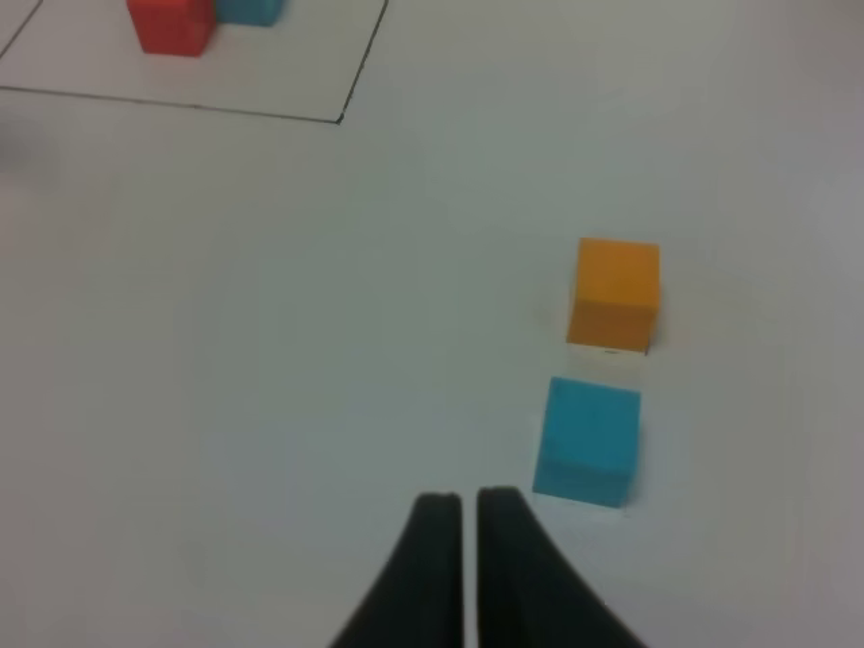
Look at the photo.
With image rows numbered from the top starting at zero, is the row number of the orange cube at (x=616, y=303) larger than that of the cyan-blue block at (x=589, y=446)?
No.

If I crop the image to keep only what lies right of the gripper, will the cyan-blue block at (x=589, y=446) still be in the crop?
Yes.

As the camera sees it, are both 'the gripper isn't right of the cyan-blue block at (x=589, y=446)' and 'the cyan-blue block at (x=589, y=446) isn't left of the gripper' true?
Yes.

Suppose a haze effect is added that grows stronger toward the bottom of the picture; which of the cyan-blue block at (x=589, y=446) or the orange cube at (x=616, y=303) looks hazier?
The cyan-blue block.

